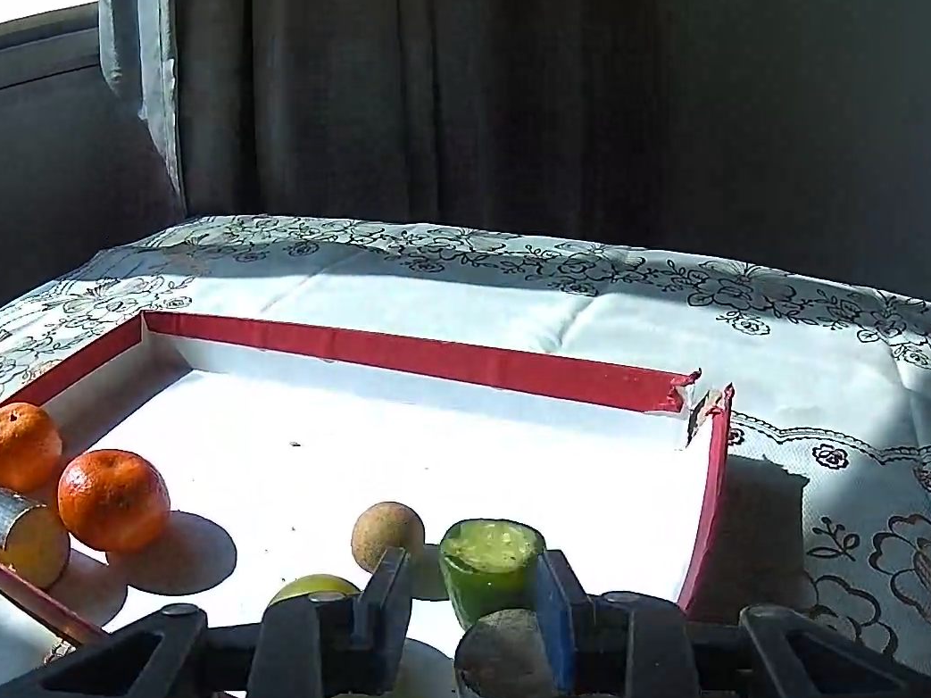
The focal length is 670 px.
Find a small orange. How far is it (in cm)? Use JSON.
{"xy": [16, 444], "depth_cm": 24.8}
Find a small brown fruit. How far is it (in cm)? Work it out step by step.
Pixel: (388, 526)
Edges: (351, 547), (421, 519)
Size in the image = √((421 - 351)² + (547 - 519)²) = 75 px
Real size ≈ 2.5 cm
Depth = focal length × real size / size in the image = 670 × 2.5 / 75 = 22.3 cm
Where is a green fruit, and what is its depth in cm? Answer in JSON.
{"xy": [487, 558], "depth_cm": 17.0}
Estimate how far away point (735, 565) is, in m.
0.227
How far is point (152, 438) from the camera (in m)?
0.303
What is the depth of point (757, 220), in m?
1.084
